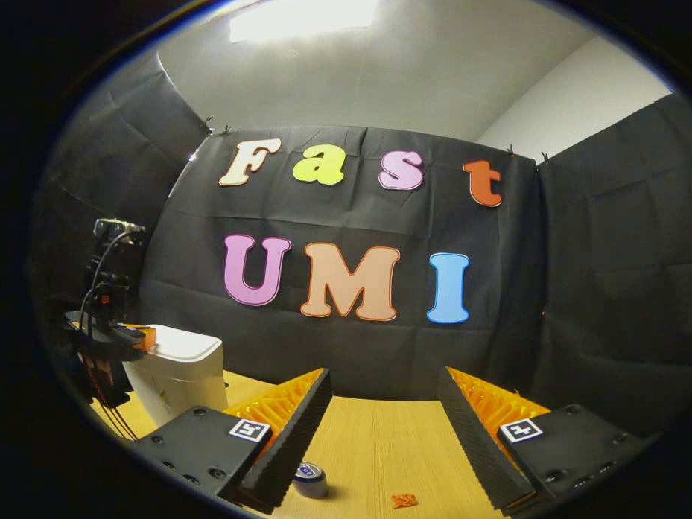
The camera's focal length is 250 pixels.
Estimate the camera's range to the wooden desktop at x=375, y=445. Reply in plain English. Depth: 45.1 cm.
the depth at the spot at pixel x=512, y=348? Reply in plain English. 77.9 cm.
Let me know the depth of the spot at pixel x=347, y=272. Reply in plain English. It's about 92.5 cm away.
Where along the depth axis is the spot at pixel x=459, y=239, counting from the camera? Reply in plain English. The camera is 91.4 cm from the spot at pixel x=459, y=239.
The spot at pixel x=314, y=273 — depth? Reply in plain English. It's roughly 93.7 cm from the lens.
Could you check if the spot at pixel x=445, y=121 is closer to the camera than 320 cm? yes
Straight-line distance, the spot at pixel x=445, y=121 to the wooden desktop at x=375, y=445? Reply in plain English. Approximately 271.0 cm.
